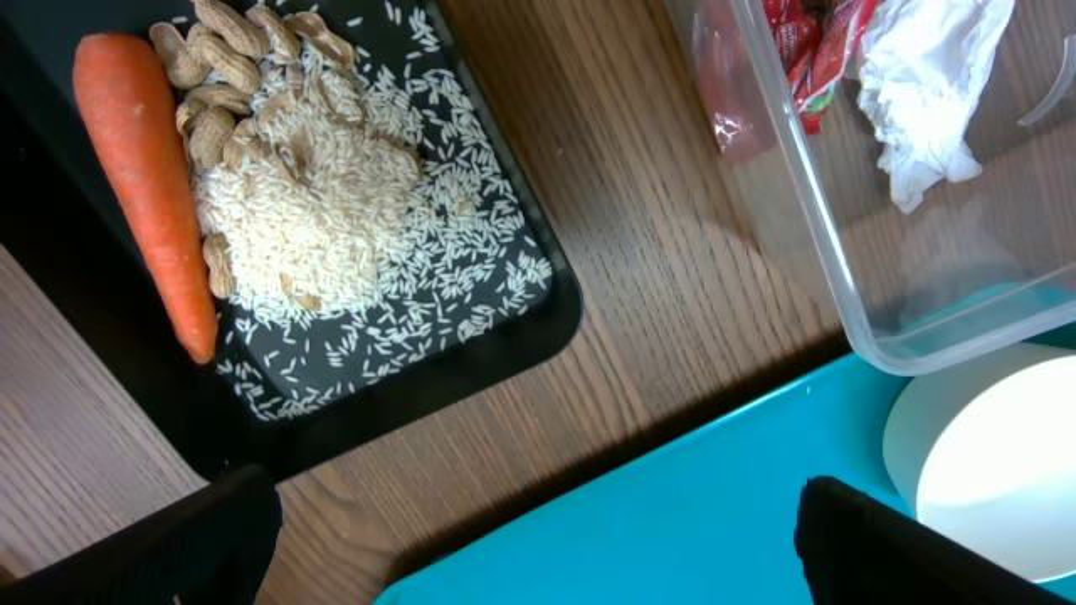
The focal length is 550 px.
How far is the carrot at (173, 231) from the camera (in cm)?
21.1
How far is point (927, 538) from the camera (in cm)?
7.0
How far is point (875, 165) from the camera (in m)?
0.24
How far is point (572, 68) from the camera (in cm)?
22.9
